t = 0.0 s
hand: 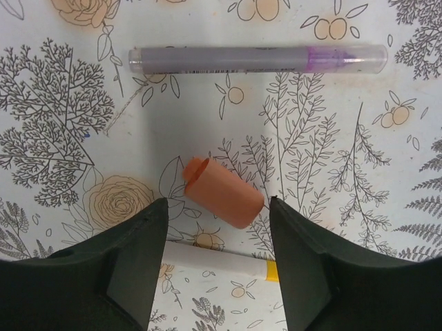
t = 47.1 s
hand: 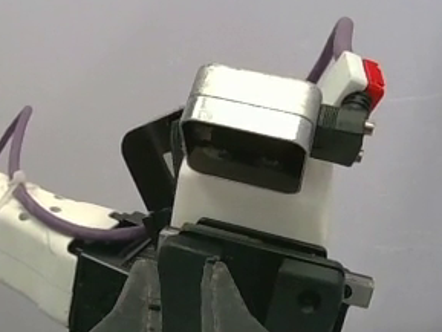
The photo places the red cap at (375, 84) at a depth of twenty-two centimetres.
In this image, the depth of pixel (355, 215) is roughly seventy-seven centimetres.
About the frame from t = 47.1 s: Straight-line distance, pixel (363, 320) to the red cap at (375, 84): sixty-five centimetres.
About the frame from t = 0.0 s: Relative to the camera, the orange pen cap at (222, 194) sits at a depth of fourteen centimetres.
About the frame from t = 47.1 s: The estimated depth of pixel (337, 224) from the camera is seventy-seven centimetres.
